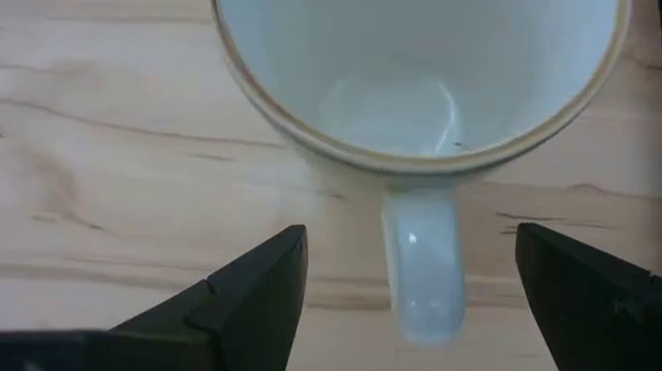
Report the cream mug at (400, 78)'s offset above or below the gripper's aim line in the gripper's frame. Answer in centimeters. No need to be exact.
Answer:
up 2
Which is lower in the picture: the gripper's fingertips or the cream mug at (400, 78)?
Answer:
The gripper's fingertips.
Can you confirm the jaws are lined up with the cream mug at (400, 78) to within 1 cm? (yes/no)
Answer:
No.
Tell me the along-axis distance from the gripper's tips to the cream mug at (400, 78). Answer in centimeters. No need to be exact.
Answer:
11
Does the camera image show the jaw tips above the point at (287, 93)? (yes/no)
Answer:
No.
